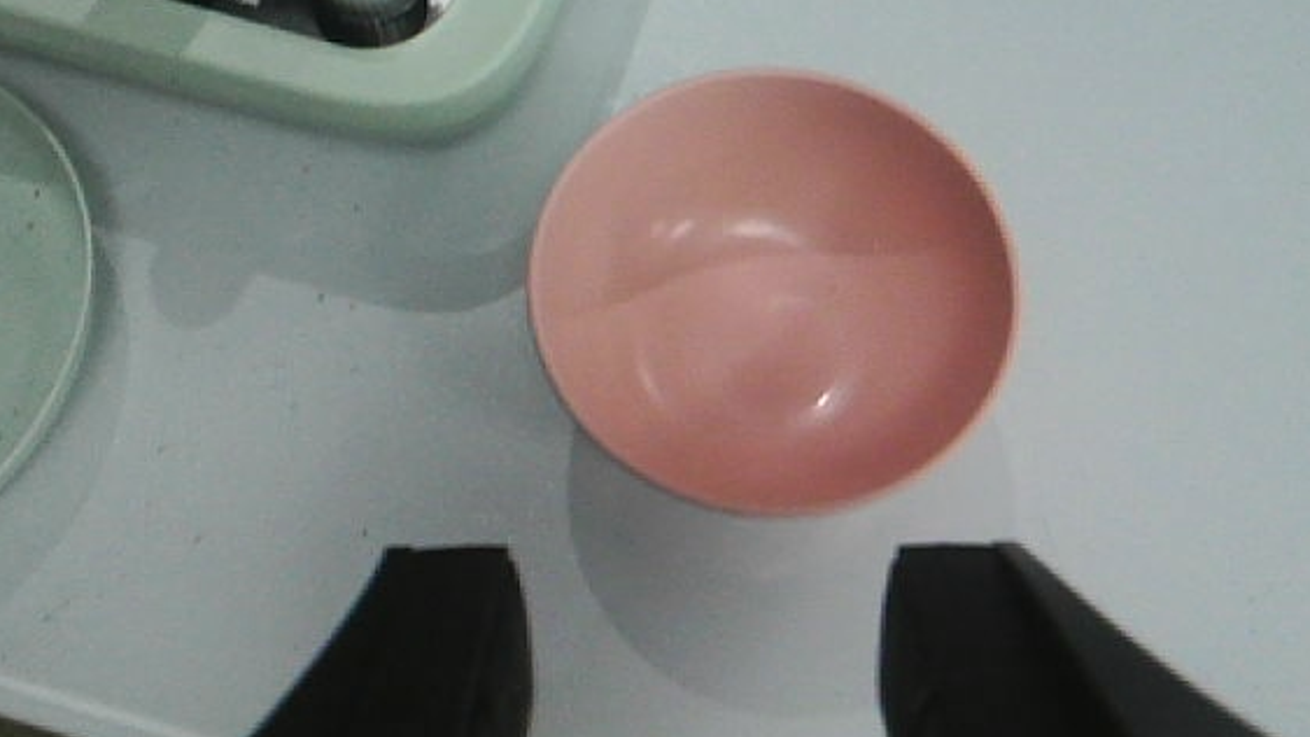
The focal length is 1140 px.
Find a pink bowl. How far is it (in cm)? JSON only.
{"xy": [775, 278], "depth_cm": 36.3}
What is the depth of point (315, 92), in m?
0.331
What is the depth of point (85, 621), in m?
0.336
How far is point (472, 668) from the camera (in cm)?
9.2
